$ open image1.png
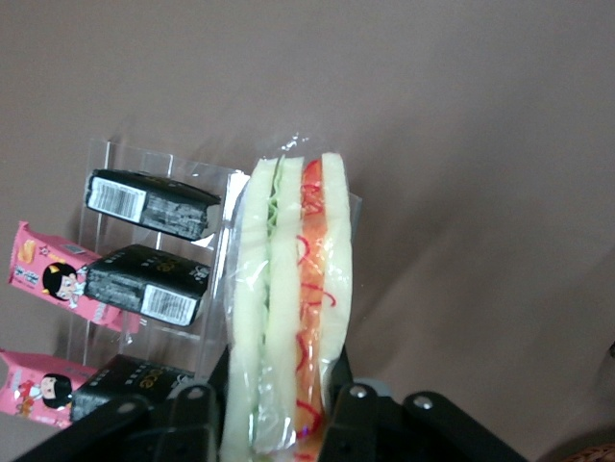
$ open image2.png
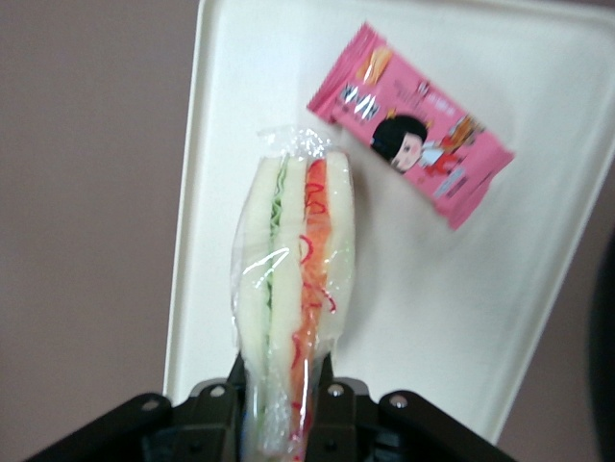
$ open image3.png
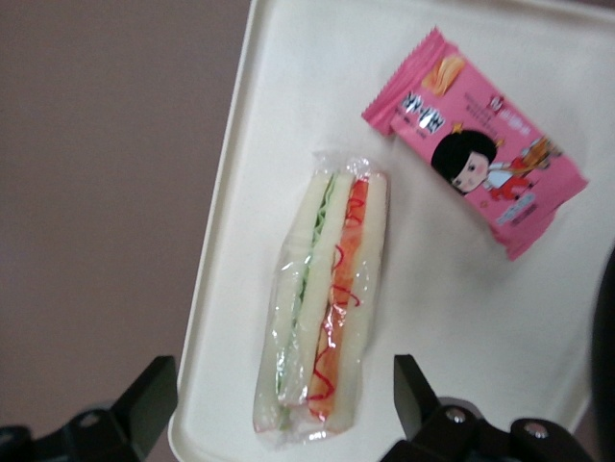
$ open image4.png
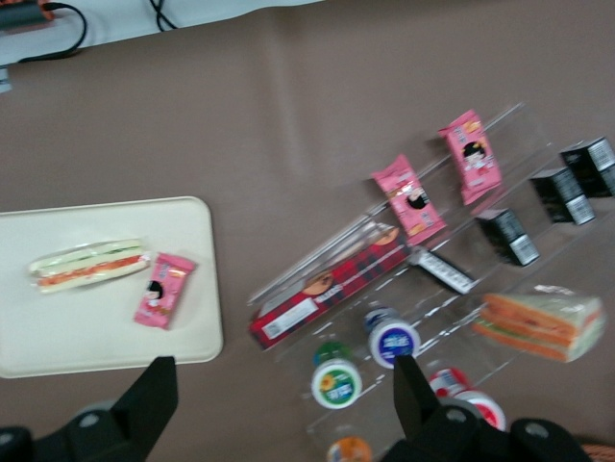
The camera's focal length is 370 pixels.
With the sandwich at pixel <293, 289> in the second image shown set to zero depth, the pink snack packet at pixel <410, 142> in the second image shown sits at 74 mm.
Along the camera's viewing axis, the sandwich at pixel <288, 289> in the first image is 131 mm out.
